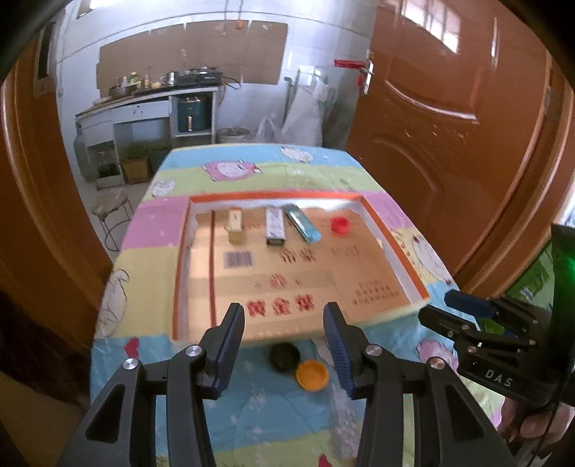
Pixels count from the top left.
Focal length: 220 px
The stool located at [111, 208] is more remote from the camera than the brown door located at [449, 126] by 43.1 cm.
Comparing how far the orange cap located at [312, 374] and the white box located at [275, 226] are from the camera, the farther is the white box.
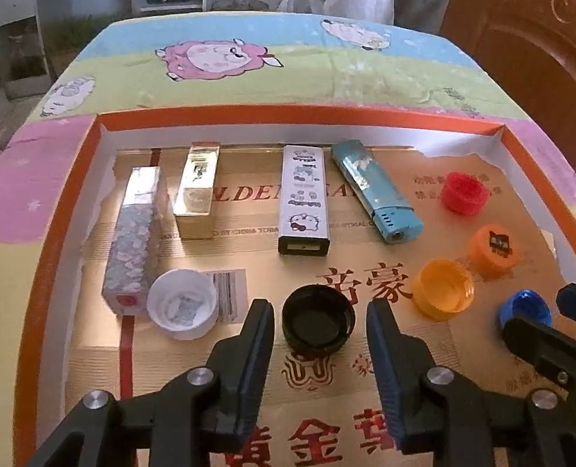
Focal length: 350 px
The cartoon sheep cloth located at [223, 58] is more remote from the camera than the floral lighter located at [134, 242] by 17.5 cm.
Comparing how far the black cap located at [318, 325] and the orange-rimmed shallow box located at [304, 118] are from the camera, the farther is the orange-rimmed shallow box.
